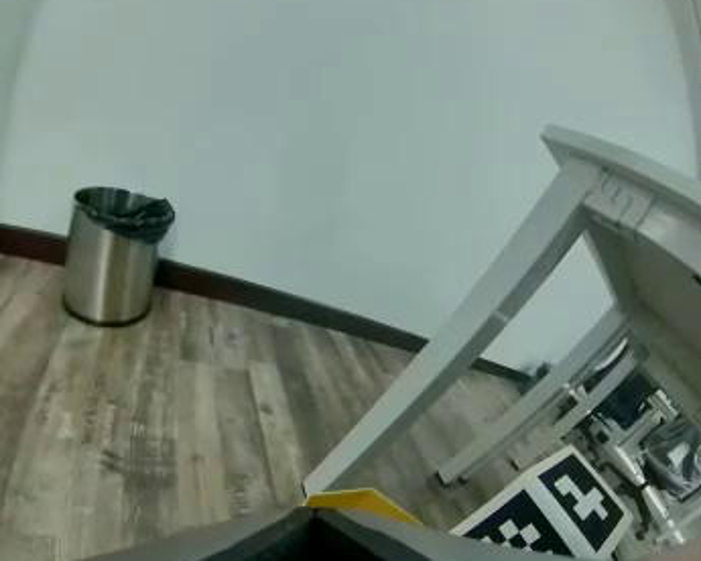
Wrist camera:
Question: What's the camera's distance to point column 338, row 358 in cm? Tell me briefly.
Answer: Roughly 110 centimetres from the viewpoint.

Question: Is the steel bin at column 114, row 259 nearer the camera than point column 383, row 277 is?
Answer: yes

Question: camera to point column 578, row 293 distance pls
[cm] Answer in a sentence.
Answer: I'd estimate 190 centimetres.

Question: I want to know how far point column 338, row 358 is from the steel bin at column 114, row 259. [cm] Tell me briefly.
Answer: Looks like 79 centimetres.

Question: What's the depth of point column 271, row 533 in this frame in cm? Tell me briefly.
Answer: Approximately 7 centimetres.

